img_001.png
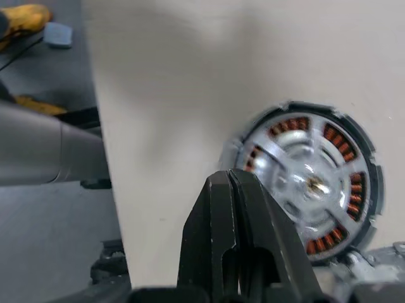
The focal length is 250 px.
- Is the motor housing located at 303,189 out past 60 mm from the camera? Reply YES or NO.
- YES
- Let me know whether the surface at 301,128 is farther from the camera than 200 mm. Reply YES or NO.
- NO
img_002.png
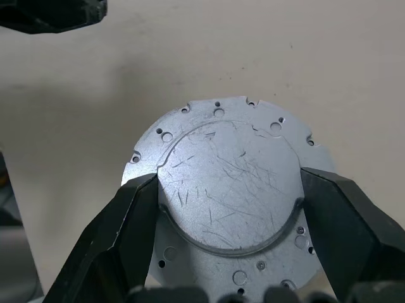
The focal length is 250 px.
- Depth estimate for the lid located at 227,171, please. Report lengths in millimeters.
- 96 mm
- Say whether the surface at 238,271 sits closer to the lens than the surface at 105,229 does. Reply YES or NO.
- NO
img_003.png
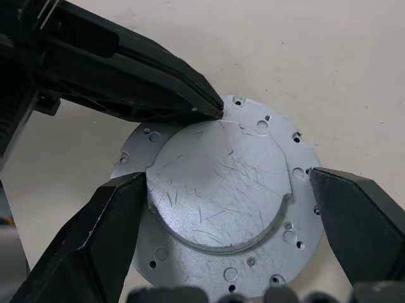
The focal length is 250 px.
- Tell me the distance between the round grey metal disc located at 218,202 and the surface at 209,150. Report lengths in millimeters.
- 25 mm
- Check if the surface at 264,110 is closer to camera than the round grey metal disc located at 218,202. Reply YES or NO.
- NO
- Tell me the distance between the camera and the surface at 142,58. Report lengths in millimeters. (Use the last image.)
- 86 mm
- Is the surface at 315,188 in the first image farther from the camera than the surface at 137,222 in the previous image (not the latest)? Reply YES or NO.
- YES
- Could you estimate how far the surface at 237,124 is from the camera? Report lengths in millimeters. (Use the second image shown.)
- 103 mm
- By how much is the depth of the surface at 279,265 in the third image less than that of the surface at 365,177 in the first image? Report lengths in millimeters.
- 32 mm
